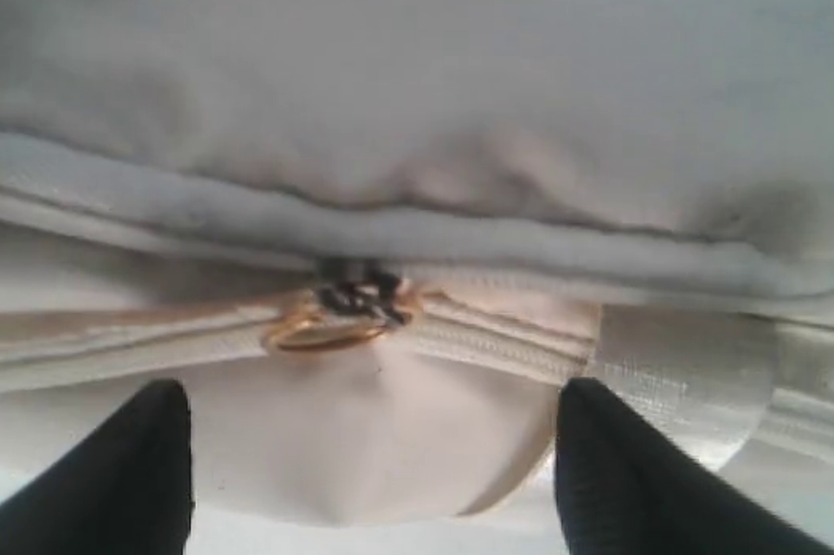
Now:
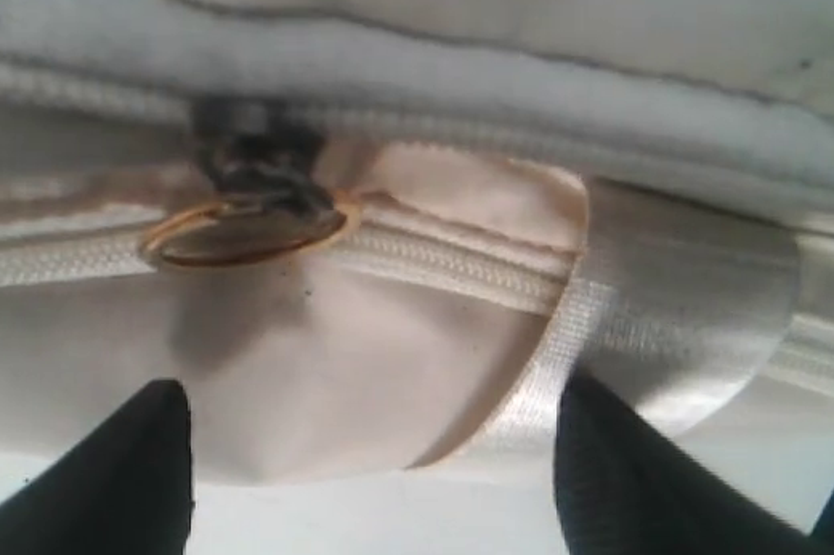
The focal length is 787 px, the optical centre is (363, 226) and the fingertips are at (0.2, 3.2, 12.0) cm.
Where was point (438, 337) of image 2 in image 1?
[485, 406]
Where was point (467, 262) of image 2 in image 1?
[507, 345]
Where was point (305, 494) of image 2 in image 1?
[376, 542]
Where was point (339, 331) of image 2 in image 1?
[403, 400]
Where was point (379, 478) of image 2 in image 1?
[438, 526]
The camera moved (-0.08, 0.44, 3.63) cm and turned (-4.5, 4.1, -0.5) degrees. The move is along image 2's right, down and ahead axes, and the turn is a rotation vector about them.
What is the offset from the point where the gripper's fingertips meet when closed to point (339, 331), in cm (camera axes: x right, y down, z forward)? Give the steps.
Same point in image 1: (403, 400)
Lens distortion: small
With the camera's turn undone = (403, 400) rotated by (4.5, -4.1, 0.5) degrees = (345, 336)
Disparity in x = 345 - 339 = 6 px, too small to triangulate
Depth ≈ 12.5 cm
Right of the camera = (x - centre x) * depth / focal length = (339 - 363) * 12.5 / 787 = -0.4 cm
Down from the camera = (y - centre y) * depth / focal length = (331 - 226) * 12.5 / 787 = 1.7 cm
Offset = (right, down, depth) - fingertips = (-0.4, 1.7, 12.5) - (0.2, 3.2, 12.0) = (-0.6, -1.5, 0.5) cm
Would the fingertips close on that exact spot? maybe
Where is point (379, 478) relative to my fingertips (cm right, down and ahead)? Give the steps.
Same point in image 1: (438, 526)
Lens distortion: small, but the shift is too small to rely on once the turn is undone
Depth ≈ 28.0 cm
Right of the camera = (x - centre x) * depth / focal length = (379 - 363) * 28.0 / 787 = 0.6 cm
Down from the camera = (y - centre y) * depth / focal length = (478 - 226) * 28.0 / 787 = 9.0 cm
Offset = (right, down, depth) - fingertips = (0.6, 9.0, 28.0) - (0.2, 3.2, 12.0) = (0.4, 5.8, 16.0) cm
Would the fingertips close on that exact spot? no
